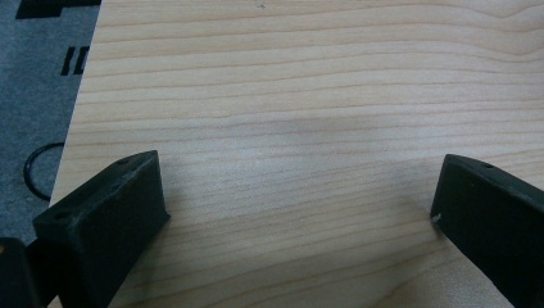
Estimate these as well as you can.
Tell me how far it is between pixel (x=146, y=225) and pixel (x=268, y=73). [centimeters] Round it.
About 9 centimeters.
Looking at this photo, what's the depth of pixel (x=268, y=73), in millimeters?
About 136 millimeters.
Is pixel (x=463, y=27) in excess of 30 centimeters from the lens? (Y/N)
N.
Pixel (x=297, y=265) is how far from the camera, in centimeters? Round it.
About 10 centimeters.
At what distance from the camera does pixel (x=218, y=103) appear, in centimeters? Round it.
About 13 centimeters.
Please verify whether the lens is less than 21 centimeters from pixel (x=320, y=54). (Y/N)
Y.
